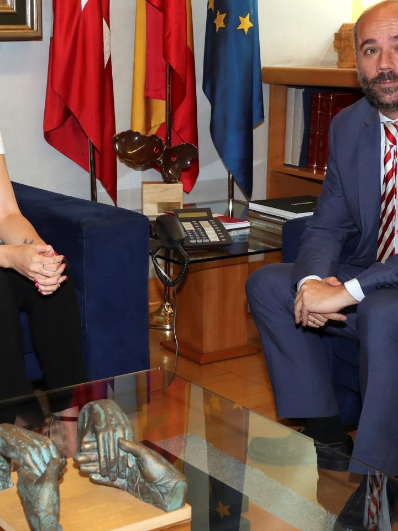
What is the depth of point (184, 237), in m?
2.865
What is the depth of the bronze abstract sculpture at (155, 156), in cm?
315.3
